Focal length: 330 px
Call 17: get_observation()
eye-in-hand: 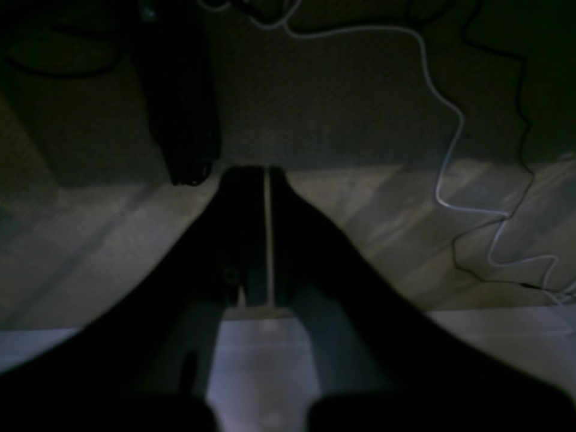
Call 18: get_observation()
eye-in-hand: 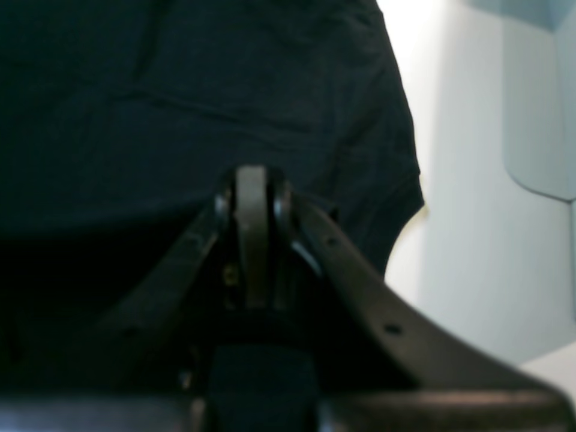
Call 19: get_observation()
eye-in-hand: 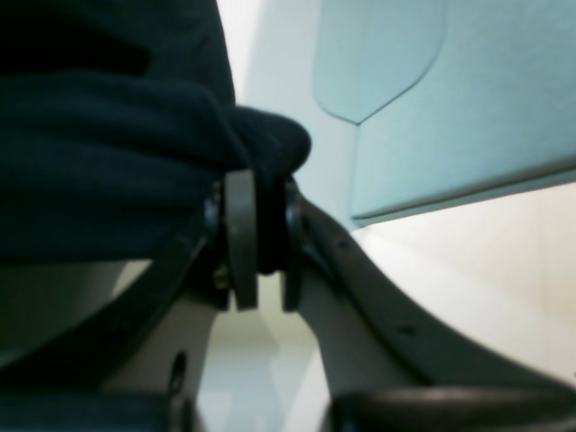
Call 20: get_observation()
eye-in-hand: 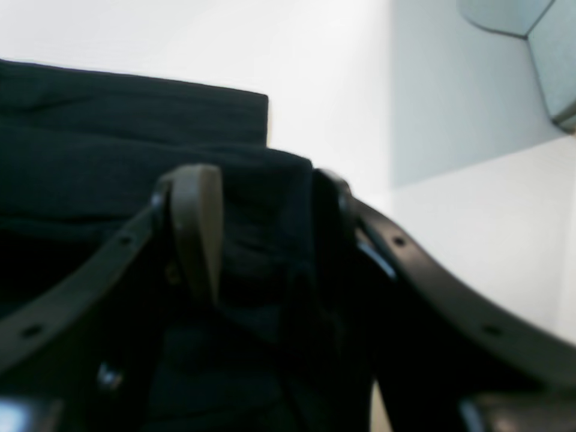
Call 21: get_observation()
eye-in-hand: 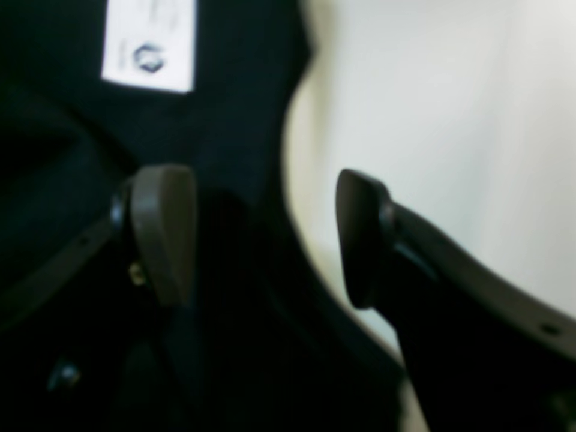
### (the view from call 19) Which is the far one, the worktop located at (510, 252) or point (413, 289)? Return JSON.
{"result": "worktop located at (510, 252)"}

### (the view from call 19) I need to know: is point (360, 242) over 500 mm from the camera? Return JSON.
{"result": false}

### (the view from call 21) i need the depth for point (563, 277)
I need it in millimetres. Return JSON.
{"result_mm": 186}

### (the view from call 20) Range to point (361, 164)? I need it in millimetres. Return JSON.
{"result_mm": 230}

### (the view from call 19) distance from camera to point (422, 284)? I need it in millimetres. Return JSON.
{"result_mm": 362}

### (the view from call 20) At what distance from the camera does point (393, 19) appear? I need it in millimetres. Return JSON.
{"result_mm": 308}

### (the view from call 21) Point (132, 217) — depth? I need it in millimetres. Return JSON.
{"result_mm": 77}

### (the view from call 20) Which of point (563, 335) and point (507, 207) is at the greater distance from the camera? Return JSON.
{"result": "point (507, 207)"}

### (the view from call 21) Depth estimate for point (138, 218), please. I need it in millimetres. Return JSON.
{"result_mm": 77}

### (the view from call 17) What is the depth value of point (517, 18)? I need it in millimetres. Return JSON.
{"result_mm": 564}

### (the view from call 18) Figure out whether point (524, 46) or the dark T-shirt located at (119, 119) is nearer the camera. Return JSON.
{"result": "dark T-shirt located at (119, 119)"}

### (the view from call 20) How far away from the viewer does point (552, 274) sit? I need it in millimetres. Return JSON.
{"result_mm": 217}

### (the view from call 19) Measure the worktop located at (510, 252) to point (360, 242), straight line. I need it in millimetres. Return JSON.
{"result_mm": 236}

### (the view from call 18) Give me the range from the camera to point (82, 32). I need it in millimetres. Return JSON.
{"result_mm": 256}

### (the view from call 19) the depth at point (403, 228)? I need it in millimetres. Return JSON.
{"result_mm": 362}

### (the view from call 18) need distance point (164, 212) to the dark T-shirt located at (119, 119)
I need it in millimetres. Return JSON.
{"result_mm": 92}

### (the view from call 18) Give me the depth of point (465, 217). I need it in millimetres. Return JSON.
{"result_mm": 278}

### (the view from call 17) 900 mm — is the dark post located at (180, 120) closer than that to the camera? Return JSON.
{"result": true}

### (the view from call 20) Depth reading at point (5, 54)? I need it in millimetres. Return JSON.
{"result_mm": 222}

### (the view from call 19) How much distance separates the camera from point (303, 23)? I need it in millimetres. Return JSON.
{"result_mm": 344}

